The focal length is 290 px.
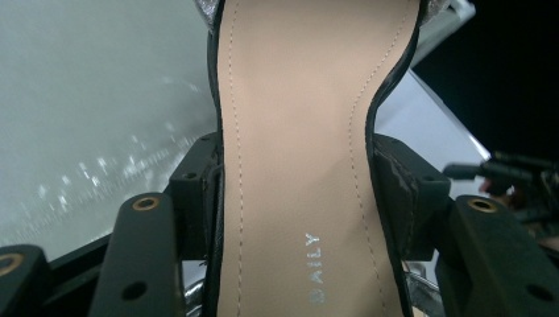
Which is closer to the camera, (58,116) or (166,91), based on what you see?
(58,116)

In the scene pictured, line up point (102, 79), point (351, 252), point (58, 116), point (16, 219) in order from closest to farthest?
point (351, 252) → point (16, 219) → point (58, 116) → point (102, 79)

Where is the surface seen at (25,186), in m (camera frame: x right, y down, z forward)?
(-0.250, 0.028, 0.280)

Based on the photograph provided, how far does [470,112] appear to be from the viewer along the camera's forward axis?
0.552m

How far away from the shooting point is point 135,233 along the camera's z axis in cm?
6.0

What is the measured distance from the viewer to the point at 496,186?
13.25 inches

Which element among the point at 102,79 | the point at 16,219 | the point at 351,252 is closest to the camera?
the point at 351,252

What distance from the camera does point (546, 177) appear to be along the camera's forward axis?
0.992ft

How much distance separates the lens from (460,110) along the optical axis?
544 mm

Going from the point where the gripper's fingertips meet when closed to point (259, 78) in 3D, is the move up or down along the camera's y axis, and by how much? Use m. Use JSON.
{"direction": "up", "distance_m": 0.020}

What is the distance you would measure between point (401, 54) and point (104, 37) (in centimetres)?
39.4

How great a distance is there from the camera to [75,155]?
30.4 cm

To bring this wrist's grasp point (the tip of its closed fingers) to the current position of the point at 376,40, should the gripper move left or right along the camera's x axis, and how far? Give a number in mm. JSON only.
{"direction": "right", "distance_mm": 27}

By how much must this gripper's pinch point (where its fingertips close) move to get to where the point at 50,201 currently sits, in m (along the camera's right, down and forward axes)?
(-0.232, 0.047, 0.175)

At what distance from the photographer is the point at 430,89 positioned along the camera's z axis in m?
0.537

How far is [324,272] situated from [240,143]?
42 mm

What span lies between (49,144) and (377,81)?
0.345m

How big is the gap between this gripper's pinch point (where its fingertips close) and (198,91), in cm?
30.4

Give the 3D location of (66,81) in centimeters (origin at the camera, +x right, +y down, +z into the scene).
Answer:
(-24.6, -8.9, 32.7)

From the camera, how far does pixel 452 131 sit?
1.688 ft

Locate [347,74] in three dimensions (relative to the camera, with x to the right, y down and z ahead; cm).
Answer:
(2.1, -2.7, 9.0)

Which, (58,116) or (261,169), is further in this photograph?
(58,116)

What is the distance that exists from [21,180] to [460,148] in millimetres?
620

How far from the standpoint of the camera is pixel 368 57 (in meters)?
0.092

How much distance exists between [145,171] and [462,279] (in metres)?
0.321

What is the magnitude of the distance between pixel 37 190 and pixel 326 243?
32.7 centimetres

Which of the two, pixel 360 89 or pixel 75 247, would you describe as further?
pixel 75 247
